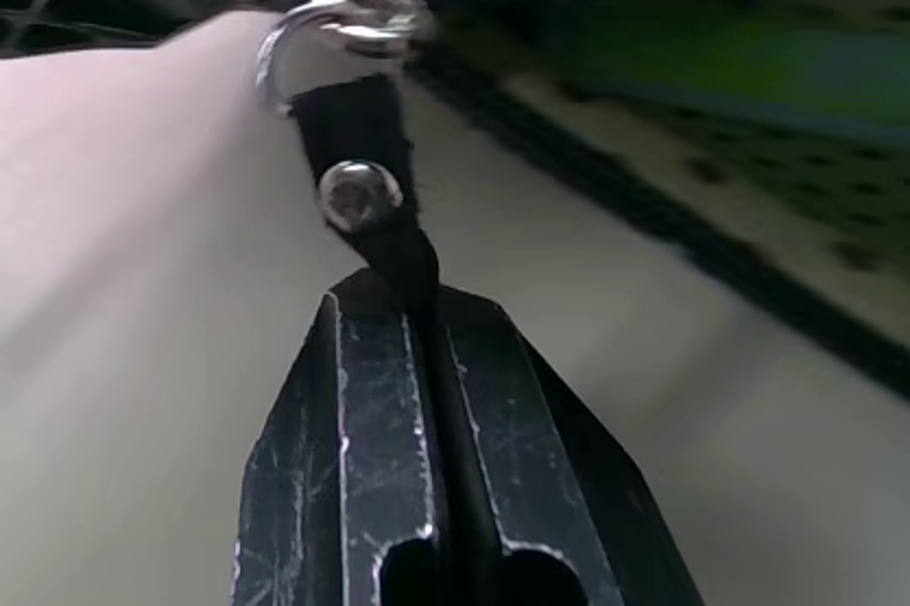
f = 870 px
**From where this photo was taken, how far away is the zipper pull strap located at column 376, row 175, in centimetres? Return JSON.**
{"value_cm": 8.0}

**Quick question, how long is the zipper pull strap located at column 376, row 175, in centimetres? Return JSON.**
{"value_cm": 2.0}

